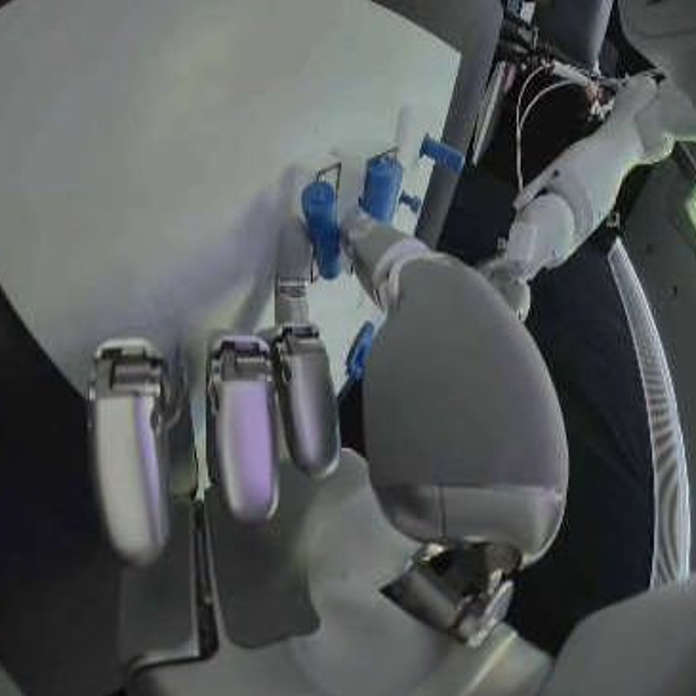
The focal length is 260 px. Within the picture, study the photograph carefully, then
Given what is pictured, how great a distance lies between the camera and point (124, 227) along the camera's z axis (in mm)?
55

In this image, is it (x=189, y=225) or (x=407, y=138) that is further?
(x=407, y=138)

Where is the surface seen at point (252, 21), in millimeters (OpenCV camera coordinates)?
(-31, -84, 51)

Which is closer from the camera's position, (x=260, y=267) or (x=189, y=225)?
(x=189, y=225)

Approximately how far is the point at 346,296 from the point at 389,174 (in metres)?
0.11

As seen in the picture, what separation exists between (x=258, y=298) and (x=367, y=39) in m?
0.13

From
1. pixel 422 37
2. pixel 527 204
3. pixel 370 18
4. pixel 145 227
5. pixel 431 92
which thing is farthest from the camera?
pixel 527 204

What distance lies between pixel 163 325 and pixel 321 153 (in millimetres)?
97

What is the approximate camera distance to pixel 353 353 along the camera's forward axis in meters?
0.34

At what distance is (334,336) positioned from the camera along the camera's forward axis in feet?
0.84

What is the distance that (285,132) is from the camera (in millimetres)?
88

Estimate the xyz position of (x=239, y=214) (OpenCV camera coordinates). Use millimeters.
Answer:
(-44, -42, 91)

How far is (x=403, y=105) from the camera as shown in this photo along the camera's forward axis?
0.15m

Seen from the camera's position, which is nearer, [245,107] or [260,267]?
[245,107]

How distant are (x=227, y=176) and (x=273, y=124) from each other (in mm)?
25

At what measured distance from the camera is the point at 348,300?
241 mm

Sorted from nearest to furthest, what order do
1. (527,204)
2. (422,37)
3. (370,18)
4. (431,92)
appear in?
1. (370,18)
2. (422,37)
3. (431,92)
4. (527,204)

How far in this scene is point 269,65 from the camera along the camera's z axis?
66 mm

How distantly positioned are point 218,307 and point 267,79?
7.9cm

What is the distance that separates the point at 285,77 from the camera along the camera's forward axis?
73 millimetres

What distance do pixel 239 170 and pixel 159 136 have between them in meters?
0.03

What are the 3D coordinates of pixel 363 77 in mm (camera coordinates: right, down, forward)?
(10, -114, 105)

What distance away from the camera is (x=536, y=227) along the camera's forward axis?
0.998ft
